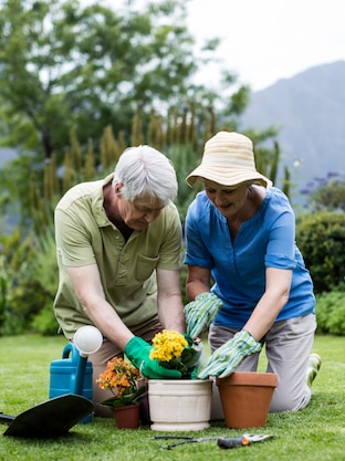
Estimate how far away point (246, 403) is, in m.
3.051
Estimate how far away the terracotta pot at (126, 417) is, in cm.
318.8
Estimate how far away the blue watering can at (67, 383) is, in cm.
338.3
